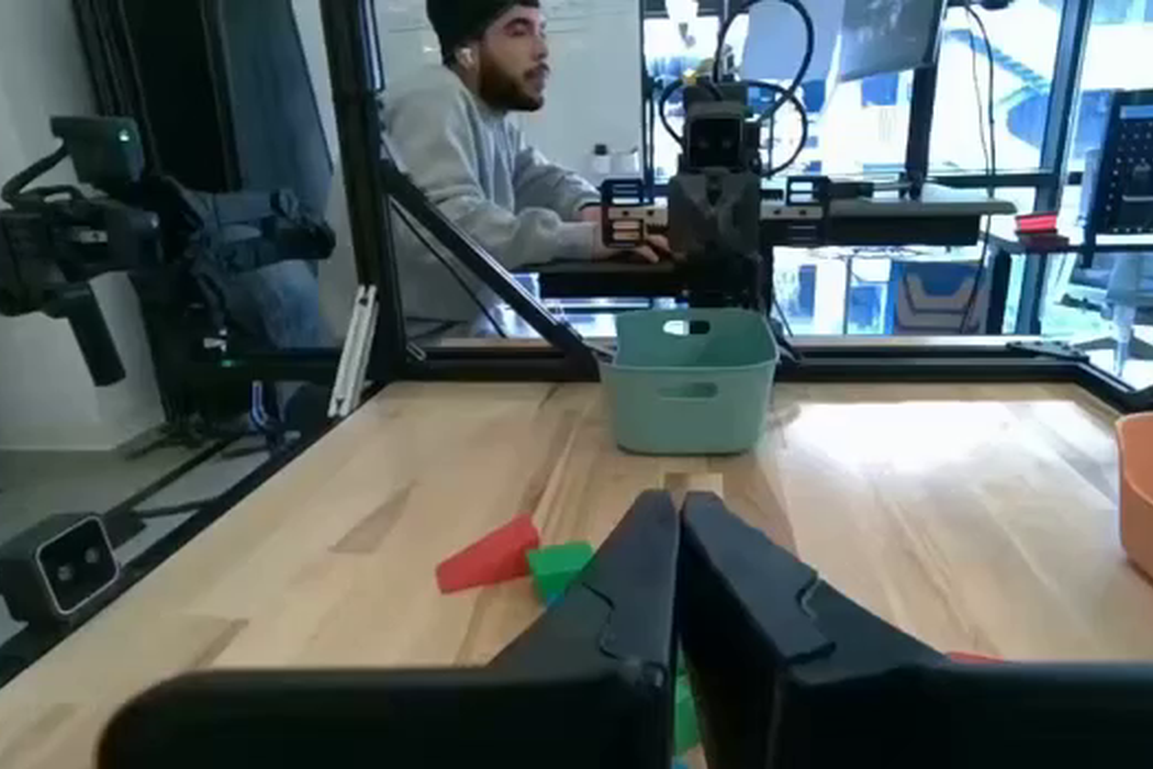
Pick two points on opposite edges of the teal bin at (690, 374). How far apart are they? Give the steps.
True size ~ 13.4 cm
Edges: (602, 381), (771, 381)
Size in the image = 771 - 602 = 169 px
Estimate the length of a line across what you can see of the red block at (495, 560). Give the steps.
True size ~ 6.1 cm
Edges: (446, 592), (536, 536)
Size in the image = sqrt((536 - 446)**2 + (592 - 536)**2) = 106 px
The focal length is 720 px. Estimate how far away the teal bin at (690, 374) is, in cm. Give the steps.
Depth = focal length * true size / size in the image = 720 * 13.4 / 169 = 57.1 cm
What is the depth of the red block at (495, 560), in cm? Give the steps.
Depth = focal length * true size / size in the image = 720 * 6.1 / 106 = 41.4 cm
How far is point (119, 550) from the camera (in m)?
0.439
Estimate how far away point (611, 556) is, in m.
0.081
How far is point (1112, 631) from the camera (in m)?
0.370
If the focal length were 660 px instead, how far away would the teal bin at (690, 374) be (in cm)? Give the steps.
Depth = focal length * true size / size in the image = 660 * 13.4 / 169 = 52.3 cm
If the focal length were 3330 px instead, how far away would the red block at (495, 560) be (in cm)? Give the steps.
Depth = focal length * true size / size in the image = 3330 * 6.1 / 106 = 191.6 cm
